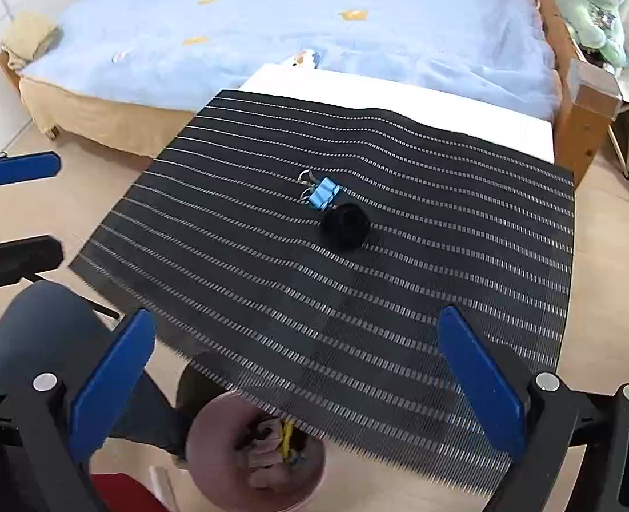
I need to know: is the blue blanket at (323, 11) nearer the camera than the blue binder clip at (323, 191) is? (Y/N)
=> N
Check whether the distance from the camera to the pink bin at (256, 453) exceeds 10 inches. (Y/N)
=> Y
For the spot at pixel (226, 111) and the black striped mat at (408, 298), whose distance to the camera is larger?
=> spot at pixel (226, 111)
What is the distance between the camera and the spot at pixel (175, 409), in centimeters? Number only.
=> 49.7
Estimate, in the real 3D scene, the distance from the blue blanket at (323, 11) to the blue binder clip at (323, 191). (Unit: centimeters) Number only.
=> 66.0
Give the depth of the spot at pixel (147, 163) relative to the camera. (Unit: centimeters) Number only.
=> 107.0
